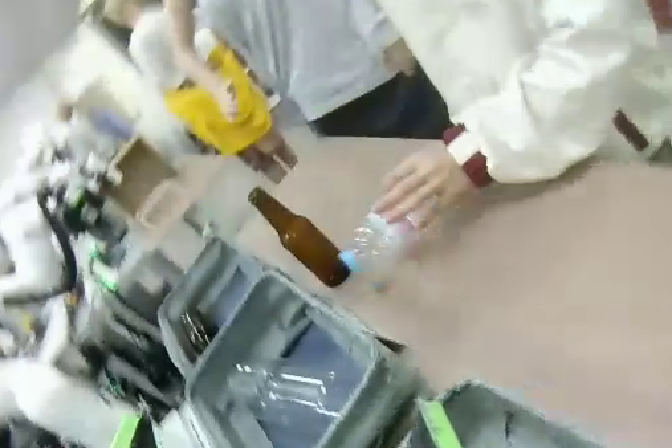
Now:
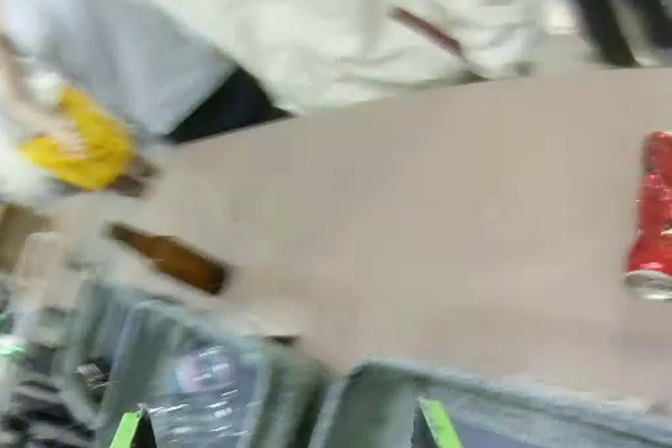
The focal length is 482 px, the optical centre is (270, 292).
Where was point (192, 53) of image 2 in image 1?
[362, 52]
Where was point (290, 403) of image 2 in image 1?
[384, 402]
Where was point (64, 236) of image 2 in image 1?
[189, 191]
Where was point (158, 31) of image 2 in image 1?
[334, 20]
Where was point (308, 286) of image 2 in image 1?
[427, 300]
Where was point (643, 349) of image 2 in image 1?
out of view
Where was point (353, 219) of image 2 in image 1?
[485, 249]
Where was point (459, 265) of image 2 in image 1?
[573, 319]
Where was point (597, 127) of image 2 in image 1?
out of view
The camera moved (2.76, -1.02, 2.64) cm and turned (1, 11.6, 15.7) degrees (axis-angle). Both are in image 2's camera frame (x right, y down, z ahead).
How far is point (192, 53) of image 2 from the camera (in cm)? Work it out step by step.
In image 1: (362, 52)
Lens distortion: too large to triangulate
Depth ~ 93.9 cm
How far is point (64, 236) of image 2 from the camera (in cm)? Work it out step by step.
In image 1: (189, 191)
Lens distortion: too large to triangulate
Depth ~ 211.4 cm
